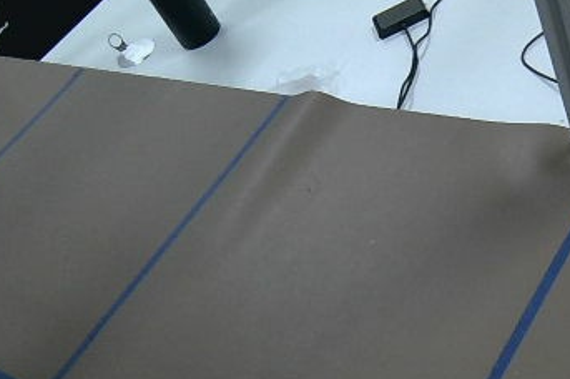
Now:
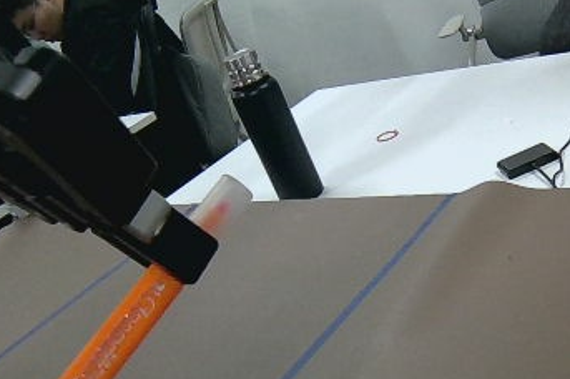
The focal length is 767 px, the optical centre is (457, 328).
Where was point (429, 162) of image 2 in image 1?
[317, 3]
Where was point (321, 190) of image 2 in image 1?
[216, 31]
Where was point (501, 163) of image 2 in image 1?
[376, 19]
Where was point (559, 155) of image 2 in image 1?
[429, 13]
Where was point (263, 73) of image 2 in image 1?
out of view
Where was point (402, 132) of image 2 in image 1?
out of view
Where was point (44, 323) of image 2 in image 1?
out of view
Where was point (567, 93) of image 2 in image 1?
out of view
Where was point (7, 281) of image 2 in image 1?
out of view
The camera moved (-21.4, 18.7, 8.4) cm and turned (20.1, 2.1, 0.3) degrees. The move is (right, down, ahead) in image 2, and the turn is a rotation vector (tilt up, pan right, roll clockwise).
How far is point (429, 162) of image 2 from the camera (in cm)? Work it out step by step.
Same point in image 1: (317, 3)
Lens distortion: small
With the camera's turn undone = (317, 3) rotated by (-20.1, -2.1, -0.3) degrees = (299, 289)
Shift in x = 299 − 429 = -130 px
Pixels from centre = 299 − 457 = -158 px
Depth = (focal length × move right − pixels from centre × move ahead) ÷ shift = (767 × (-21.4) − (-158) × 8.4) ÷ (-130) = (-16413.8 − (-1327.2)) ÷ (-130) = -15086.6 ÷ (-130) = 116.1 cm
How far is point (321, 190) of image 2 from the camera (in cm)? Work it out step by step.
Same point in image 1: (216, 31)
Lens distortion: small
With the camera's turn undone = (216, 31) rotated by (-20.1, -2.1, -0.3) degrees = (201, 313)
Shift in y = 313 − 190 = 123 px
Pixels from centre = 313 − 328 = -15 px
Depth = (focal length × move down − pixels from centre × move ahead) ÷ shift = (767 × 18.7 − (-15) × 8.4) ÷ 123 = (14342.9 − (-126)) ÷ 123 = 14468.9 ÷ 123 = 117.6 cm
